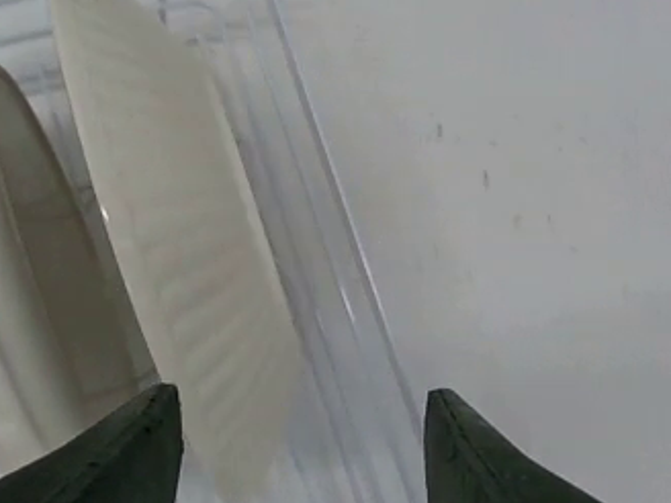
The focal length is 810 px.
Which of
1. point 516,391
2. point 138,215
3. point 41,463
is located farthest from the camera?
point 516,391

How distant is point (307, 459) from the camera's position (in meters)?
0.41

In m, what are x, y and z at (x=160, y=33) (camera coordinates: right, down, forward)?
(-0.056, -0.069, 0.259)

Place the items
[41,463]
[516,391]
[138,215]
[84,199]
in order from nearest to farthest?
1. [41,463]
2. [138,215]
3. [84,199]
4. [516,391]

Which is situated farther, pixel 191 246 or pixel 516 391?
pixel 516 391

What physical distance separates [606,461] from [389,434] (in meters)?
0.12

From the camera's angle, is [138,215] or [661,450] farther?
[661,450]

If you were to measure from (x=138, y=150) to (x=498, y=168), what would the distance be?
28.4 centimetres

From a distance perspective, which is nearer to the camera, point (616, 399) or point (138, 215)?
point (138, 215)

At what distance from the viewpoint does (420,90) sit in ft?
1.50

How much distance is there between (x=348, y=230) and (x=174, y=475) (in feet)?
0.98

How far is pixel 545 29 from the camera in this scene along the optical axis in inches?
18.92

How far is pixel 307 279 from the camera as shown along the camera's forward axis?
42.5 cm

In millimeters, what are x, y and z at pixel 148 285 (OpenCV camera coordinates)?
(-48, 9, 205)

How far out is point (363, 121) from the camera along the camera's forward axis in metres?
0.45

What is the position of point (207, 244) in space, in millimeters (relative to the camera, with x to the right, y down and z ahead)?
(-36, -2, 228)

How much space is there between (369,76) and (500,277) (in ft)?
0.44

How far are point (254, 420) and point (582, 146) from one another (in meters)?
0.30

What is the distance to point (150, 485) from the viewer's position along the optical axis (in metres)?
0.12

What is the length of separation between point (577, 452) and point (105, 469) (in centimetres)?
38.3

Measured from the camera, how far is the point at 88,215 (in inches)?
15.69

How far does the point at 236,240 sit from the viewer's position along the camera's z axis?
0.795 ft

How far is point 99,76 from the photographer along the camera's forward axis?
216 mm
